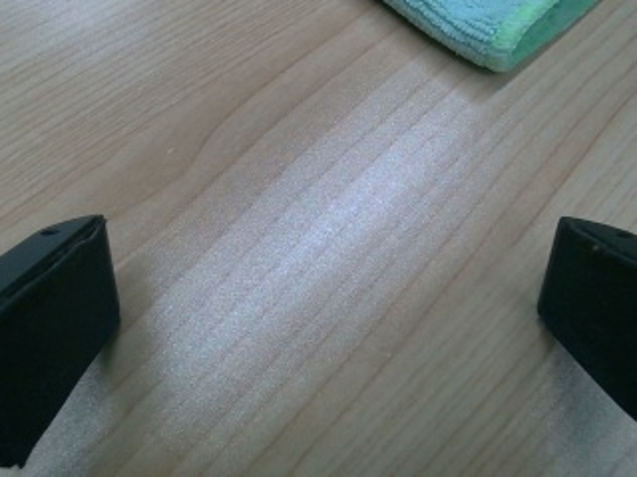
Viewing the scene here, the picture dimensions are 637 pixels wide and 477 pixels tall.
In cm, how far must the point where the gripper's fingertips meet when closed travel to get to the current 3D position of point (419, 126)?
4.3

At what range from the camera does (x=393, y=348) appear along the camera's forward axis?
9.4cm

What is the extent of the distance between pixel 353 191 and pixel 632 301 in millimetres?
60

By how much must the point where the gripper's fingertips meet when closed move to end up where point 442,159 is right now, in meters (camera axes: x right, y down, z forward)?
(0.027, -0.027, 0.001)

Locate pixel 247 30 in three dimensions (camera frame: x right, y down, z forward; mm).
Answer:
(-21, -62, 128)

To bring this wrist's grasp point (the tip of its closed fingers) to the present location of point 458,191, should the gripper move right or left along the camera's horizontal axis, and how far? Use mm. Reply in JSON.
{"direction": "right", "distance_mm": 30}

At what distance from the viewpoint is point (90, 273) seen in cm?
7.3

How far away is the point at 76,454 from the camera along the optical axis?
3.25 inches

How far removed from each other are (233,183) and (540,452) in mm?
89

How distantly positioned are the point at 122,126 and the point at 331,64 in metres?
0.061

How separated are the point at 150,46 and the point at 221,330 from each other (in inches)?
3.42

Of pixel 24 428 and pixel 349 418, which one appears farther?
pixel 349 418

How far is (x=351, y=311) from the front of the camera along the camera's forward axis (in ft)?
0.318

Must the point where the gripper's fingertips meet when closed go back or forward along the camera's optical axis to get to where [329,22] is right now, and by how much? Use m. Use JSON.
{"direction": "forward", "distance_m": 0.018}

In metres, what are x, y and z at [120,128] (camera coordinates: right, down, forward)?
(-0.053, -0.029, 0.112)

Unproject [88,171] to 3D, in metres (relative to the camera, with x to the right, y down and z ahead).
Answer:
(-0.059, -0.017, 0.106)

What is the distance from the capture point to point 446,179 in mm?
111

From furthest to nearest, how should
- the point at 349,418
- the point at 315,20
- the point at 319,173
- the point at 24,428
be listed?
the point at 315,20 > the point at 319,173 > the point at 349,418 > the point at 24,428

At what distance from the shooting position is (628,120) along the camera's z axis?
0.122m

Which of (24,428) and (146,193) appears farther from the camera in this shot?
(146,193)

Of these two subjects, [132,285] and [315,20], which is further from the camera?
[315,20]

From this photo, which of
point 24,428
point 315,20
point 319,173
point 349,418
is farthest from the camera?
point 315,20

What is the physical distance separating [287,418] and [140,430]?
0.098 feet

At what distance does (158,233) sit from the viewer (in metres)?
0.101

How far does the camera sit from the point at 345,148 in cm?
11.3

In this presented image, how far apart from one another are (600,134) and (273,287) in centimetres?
9.7

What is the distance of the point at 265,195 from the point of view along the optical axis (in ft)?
0.350
